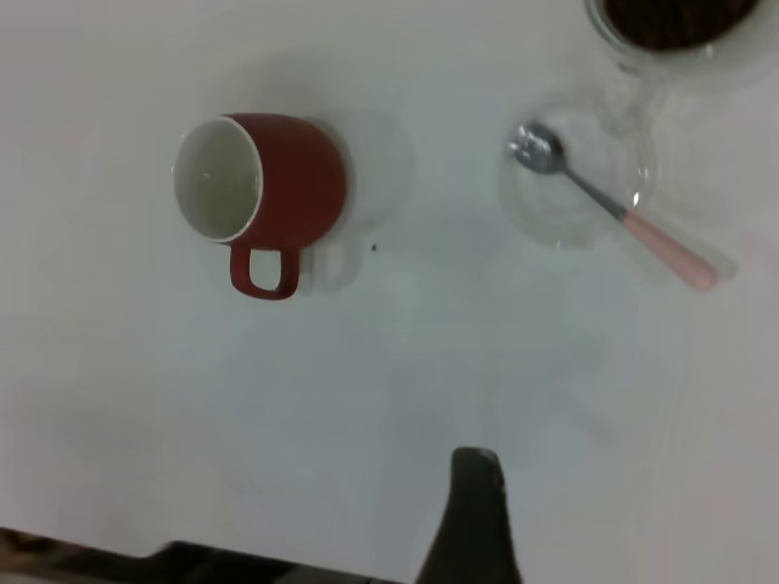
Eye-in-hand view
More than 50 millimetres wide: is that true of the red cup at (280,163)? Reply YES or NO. YES
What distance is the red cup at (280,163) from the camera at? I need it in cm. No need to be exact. 45
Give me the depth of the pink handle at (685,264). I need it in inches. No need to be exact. 16
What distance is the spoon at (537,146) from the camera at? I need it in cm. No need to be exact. 44
